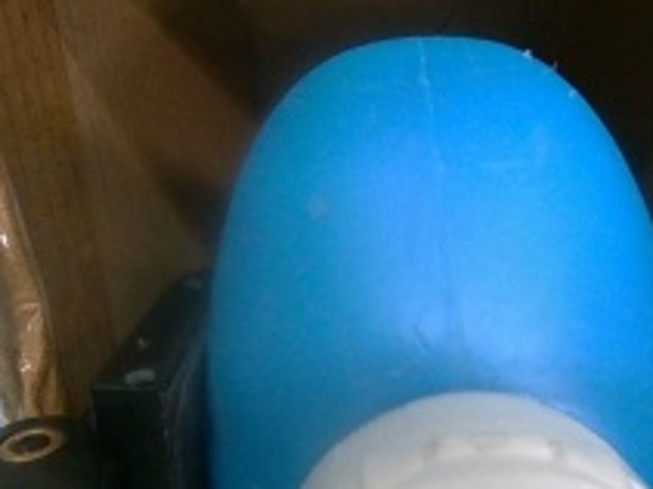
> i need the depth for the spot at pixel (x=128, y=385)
It's 7.1 cm away.
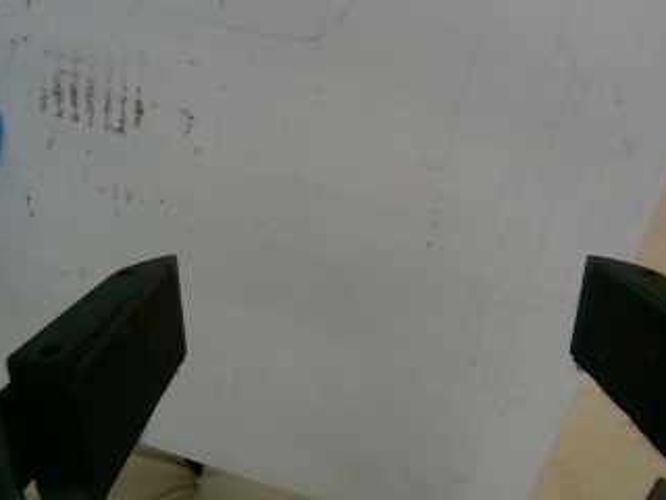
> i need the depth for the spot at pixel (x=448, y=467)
It's 30.7 cm away.
